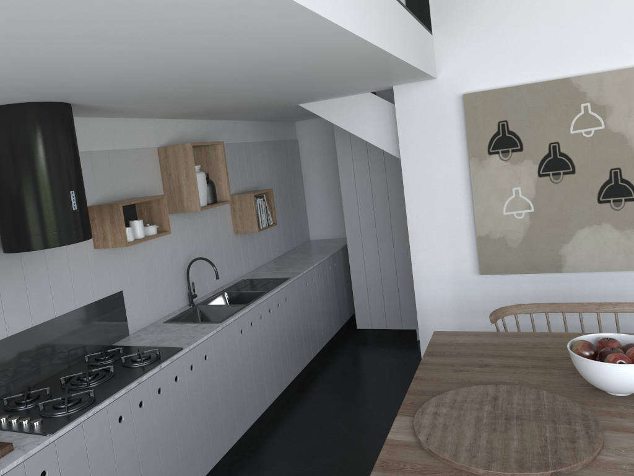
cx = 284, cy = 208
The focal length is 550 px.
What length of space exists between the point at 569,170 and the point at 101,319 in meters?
3.02

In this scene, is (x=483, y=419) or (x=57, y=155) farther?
(x=57, y=155)

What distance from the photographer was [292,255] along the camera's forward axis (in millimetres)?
5616

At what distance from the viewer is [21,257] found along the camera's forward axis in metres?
2.83

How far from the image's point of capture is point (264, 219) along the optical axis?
4901 millimetres

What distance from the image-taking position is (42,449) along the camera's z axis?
218 cm

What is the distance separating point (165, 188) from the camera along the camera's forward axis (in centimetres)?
396

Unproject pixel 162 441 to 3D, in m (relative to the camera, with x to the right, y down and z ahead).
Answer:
(-0.64, 1.22, 2.86)

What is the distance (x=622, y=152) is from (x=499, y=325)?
4.43 feet

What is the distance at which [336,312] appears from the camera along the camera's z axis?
5.46 metres

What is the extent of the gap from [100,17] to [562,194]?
3066 mm

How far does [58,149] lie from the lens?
101 inches

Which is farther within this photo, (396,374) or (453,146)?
(396,374)

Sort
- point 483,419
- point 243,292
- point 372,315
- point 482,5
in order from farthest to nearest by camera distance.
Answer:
point 372,315
point 243,292
point 482,5
point 483,419

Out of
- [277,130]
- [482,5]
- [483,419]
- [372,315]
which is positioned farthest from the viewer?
[277,130]

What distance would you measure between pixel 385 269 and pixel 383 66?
2.84 m

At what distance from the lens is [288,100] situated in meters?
3.90

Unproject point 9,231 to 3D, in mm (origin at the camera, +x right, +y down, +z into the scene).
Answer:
(-1282, 106, 2543)

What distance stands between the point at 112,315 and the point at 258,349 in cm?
107

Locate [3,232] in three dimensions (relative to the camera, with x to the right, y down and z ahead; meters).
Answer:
(-1.33, 0.11, 2.57)

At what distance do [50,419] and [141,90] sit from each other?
1.52 meters

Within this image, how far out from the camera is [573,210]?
343cm

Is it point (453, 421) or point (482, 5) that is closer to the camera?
point (453, 421)
